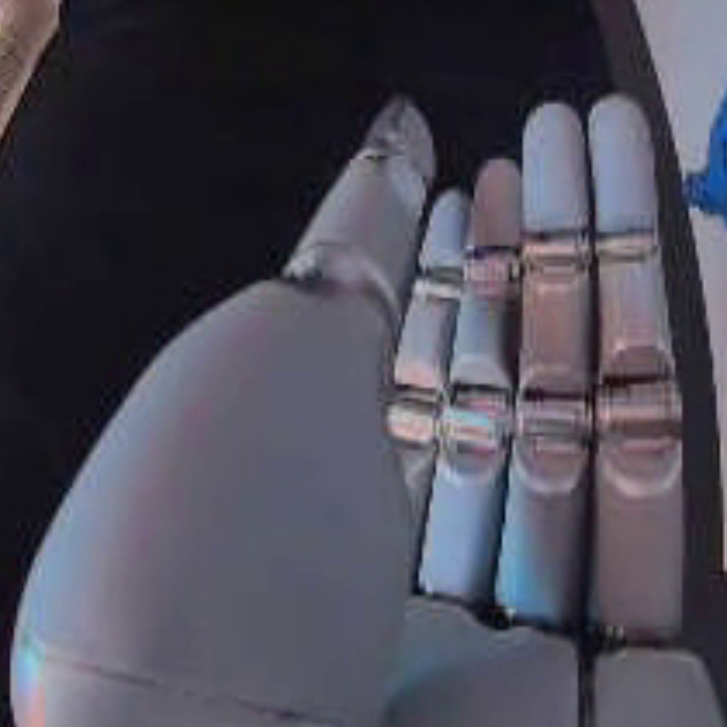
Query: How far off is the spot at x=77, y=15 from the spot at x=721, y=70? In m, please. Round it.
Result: 1.86 metres.
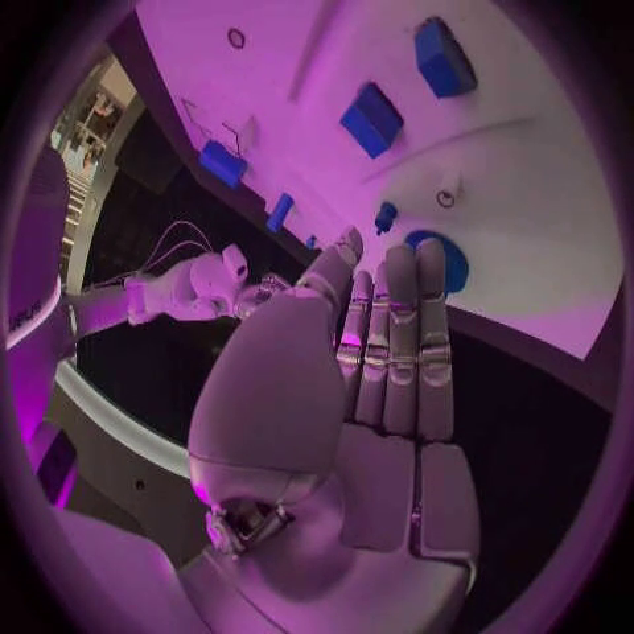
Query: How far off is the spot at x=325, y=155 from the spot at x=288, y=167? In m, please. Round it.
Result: 0.06 metres.
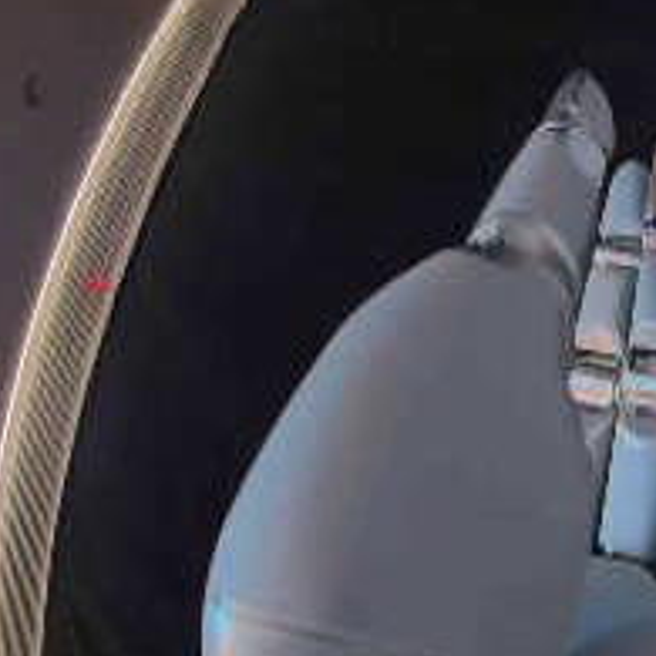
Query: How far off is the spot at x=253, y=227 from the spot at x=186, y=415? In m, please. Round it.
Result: 0.41 metres.
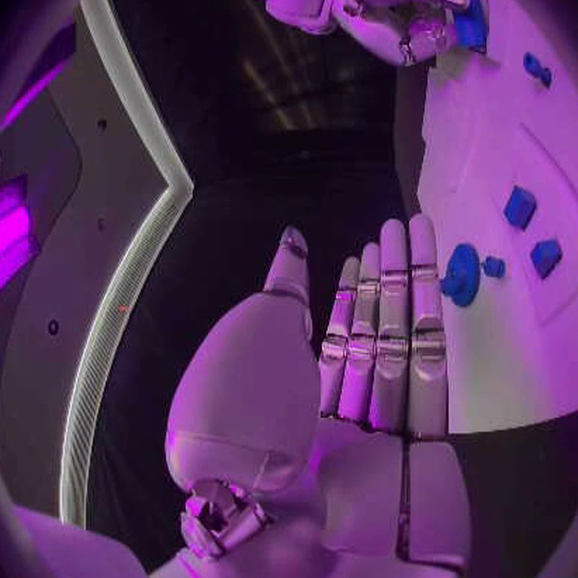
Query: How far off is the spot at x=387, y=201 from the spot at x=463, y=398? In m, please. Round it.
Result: 0.88 metres.
